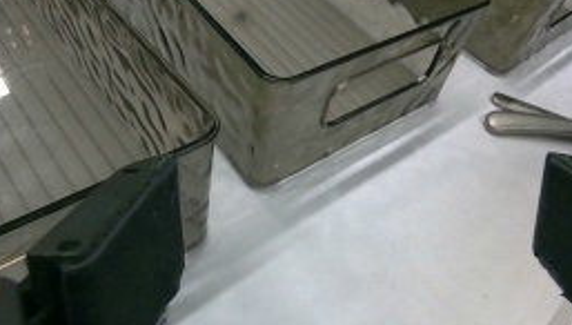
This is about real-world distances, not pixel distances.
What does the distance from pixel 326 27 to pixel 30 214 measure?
0.828 feet

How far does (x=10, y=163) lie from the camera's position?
0.238m

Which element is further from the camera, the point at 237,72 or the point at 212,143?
the point at 237,72

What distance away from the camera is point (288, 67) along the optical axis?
1.018 ft

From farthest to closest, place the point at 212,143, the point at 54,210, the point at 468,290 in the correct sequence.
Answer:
1. the point at 468,290
2. the point at 212,143
3. the point at 54,210

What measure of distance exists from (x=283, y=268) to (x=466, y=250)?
0.096m

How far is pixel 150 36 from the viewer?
0.280 m

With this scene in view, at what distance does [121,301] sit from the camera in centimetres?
7.3

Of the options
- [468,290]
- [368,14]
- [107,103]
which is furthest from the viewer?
[368,14]

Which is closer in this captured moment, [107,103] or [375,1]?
[107,103]

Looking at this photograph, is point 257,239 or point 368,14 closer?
point 257,239

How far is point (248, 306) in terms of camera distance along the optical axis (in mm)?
213

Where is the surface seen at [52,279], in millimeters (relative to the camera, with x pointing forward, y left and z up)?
(65, 30, -15)

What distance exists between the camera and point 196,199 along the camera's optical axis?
19.2cm

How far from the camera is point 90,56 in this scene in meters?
0.263

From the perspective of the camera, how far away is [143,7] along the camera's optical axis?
27.0 centimetres

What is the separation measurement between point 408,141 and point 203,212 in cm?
14.0

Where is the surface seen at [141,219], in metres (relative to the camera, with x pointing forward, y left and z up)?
(0.079, 0.023, -0.009)

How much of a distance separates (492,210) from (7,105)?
0.265 meters

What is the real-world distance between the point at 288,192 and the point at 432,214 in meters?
0.079

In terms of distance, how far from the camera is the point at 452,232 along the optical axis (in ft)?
0.819

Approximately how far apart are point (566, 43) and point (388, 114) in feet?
0.712

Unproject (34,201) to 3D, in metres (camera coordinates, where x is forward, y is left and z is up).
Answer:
(0.227, 0.113, -0.017)
